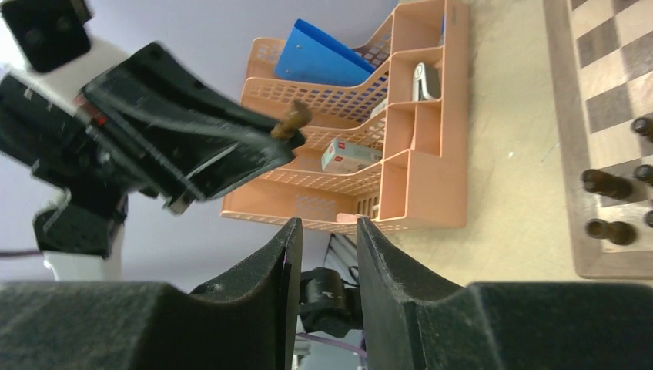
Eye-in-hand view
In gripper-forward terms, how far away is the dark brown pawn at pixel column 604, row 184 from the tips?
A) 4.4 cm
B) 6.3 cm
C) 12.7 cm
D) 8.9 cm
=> B
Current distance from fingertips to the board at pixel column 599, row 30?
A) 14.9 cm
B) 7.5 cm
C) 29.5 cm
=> C
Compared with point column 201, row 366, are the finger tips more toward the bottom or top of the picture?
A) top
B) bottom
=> A
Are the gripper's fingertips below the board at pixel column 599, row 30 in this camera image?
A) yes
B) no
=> A
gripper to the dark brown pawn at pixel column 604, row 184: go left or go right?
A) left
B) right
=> B
